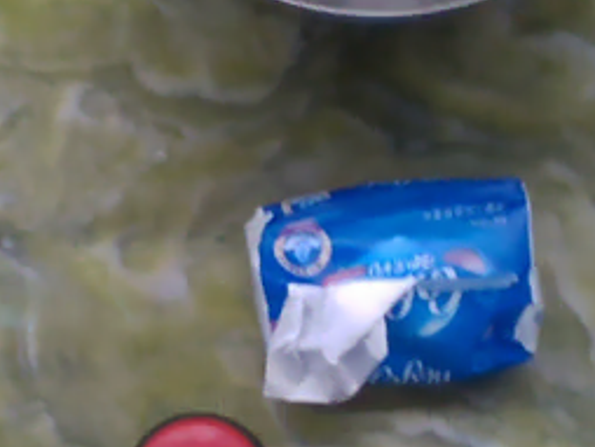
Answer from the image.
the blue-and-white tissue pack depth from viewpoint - 544 millimeters
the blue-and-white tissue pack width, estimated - 143 millimeters
